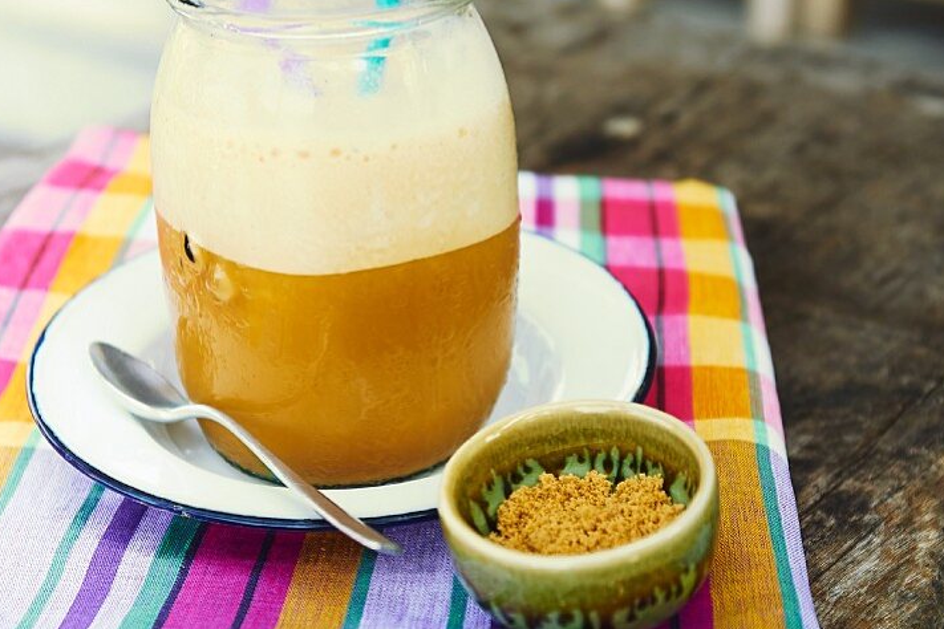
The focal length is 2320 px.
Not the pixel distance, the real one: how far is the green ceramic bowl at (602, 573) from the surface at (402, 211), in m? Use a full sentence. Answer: The segment joining the green ceramic bowl at (602, 573) and the surface at (402, 211) has a length of 0.108 m.
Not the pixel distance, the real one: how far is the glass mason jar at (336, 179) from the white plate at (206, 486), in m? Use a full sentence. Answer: The segment joining the glass mason jar at (336, 179) and the white plate at (206, 486) has a length of 0.084 m.
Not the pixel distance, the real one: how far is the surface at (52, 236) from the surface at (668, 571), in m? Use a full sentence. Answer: The segment joining the surface at (52, 236) and the surface at (668, 571) has a length of 0.303 m.
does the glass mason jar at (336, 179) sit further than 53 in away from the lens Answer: no
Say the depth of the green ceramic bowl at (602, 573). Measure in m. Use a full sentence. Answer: Measured from the camera, the green ceramic bowl at (602, 573) is 0.520 m away.
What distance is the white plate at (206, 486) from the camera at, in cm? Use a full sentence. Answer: From where the picture was taken, the white plate at (206, 486) is about 57.8 cm away.
